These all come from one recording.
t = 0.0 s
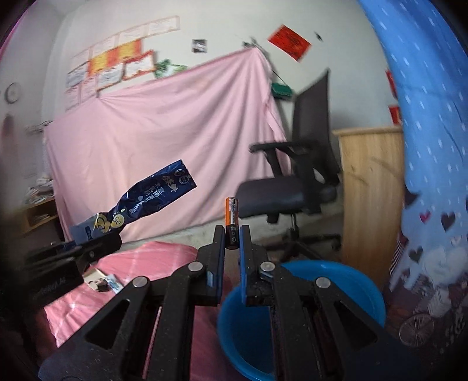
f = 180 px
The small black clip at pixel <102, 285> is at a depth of 255 millimetres.
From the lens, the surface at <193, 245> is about 1284 millimetres away.
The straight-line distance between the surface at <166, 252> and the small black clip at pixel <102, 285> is 170 millimetres.
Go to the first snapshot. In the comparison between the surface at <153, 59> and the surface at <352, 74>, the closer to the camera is the surface at <153, 59>.
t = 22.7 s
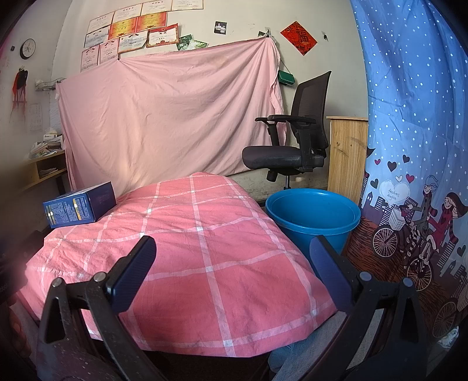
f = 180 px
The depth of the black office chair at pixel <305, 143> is 762 millimetres.
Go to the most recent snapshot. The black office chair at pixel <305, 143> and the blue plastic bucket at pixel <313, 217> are 380 millimetres apart.
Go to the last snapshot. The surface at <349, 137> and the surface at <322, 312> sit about 784 millimetres from each other.
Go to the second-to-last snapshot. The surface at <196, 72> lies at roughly 1067 millimetres from the camera.
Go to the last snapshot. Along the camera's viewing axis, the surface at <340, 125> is 719 millimetres out.
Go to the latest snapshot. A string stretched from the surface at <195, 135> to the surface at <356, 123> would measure 1074 millimetres.
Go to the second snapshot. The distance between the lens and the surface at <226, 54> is 1147 millimetres.
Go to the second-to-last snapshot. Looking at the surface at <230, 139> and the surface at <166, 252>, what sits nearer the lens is the surface at <166, 252>.
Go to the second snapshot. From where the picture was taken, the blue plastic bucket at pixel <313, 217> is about 539 millimetres away.
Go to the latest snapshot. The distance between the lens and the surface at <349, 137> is 674 millimetres.
